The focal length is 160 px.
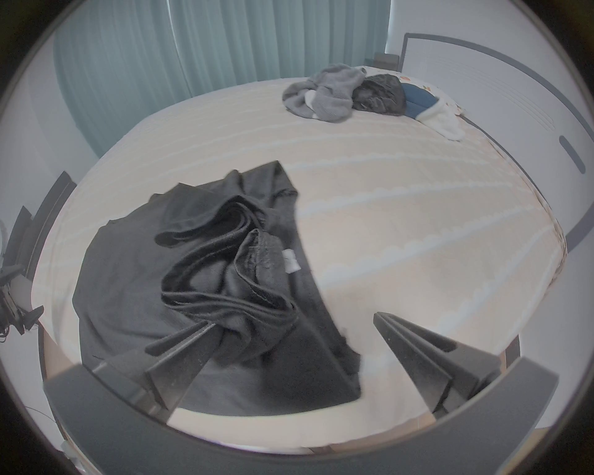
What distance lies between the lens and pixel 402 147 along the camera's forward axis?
237mm

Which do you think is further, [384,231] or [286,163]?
[286,163]

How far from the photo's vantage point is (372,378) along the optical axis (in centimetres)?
8.4

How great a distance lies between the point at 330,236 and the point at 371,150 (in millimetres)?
185

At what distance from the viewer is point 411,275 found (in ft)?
0.404

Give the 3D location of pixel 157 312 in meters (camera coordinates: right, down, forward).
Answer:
(-0.112, 0.060, 0.097)

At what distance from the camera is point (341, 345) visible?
94 mm

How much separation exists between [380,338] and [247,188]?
18.7 cm

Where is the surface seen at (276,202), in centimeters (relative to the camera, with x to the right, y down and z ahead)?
(-2.1, -3.6, 16.2)

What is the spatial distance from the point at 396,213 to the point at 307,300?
0.133 meters

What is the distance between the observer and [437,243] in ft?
0.452

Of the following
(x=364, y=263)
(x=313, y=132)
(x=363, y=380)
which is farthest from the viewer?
(x=313, y=132)

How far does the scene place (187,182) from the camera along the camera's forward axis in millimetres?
204

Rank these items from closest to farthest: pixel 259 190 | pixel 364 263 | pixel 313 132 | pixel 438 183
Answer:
1. pixel 364 263
2. pixel 259 190
3. pixel 438 183
4. pixel 313 132

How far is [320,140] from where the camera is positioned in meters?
0.244

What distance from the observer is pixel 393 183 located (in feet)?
0.608

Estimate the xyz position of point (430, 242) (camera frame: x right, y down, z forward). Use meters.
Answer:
(0.140, 0.005, 0.138)

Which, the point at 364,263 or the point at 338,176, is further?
the point at 338,176

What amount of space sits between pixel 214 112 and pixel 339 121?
40.0 centimetres

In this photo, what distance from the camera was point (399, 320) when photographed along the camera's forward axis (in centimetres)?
7.0

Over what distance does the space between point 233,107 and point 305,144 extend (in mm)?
380

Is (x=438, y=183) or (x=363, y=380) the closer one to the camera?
(x=363, y=380)
